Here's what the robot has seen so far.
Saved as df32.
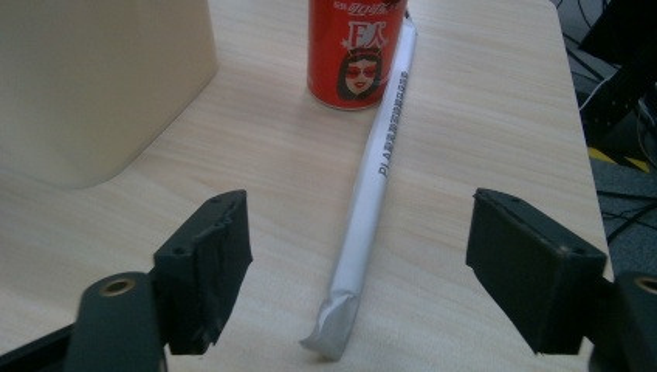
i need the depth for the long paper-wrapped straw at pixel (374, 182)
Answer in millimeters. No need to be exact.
178 mm

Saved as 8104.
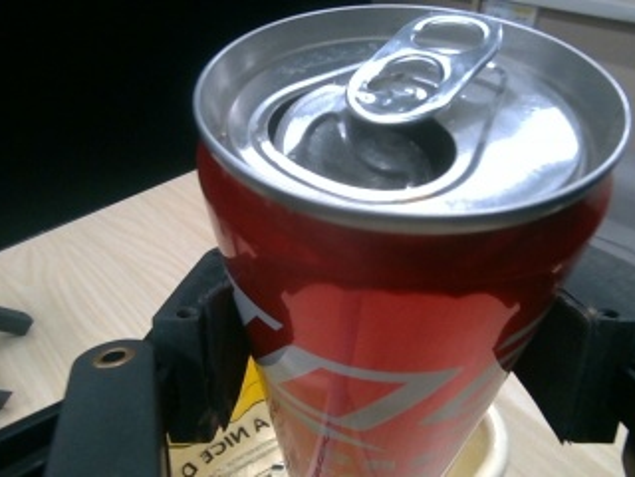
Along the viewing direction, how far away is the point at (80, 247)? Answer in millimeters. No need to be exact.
514 mm

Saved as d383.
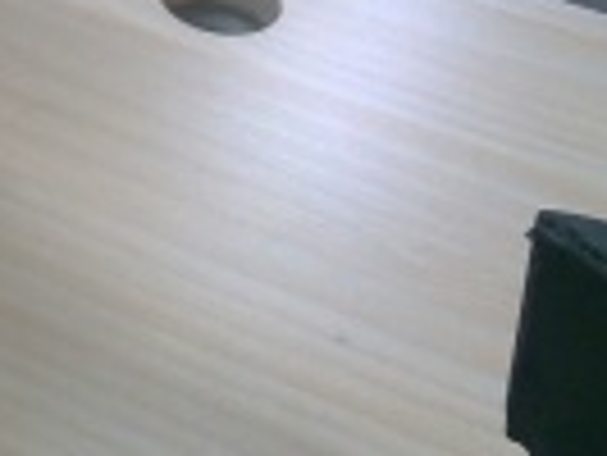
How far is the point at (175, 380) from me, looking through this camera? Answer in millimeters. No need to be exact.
272 mm

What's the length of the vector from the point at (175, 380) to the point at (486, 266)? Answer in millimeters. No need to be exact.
112 mm

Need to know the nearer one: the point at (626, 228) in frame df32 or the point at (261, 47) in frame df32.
the point at (261, 47) in frame df32

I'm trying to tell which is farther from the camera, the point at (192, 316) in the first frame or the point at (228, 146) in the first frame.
the point at (228, 146) in the first frame

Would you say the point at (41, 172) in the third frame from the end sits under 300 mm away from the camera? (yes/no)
yes

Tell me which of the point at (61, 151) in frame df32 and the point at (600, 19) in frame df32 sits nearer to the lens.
the point at (61, 151) in frame df32

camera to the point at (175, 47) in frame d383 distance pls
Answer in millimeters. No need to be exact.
374 mm

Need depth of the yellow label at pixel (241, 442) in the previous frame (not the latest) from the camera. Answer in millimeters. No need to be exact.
313 mm

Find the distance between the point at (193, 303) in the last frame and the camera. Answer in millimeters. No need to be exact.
292 mm

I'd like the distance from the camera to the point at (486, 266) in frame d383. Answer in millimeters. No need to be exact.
331 mm

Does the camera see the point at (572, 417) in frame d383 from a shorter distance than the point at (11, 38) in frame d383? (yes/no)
yes

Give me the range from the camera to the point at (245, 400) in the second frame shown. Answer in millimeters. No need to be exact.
297 mm

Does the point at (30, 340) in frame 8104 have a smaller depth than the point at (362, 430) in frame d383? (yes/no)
no

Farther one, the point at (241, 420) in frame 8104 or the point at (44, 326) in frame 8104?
the point at (44, 326) in frame 8104

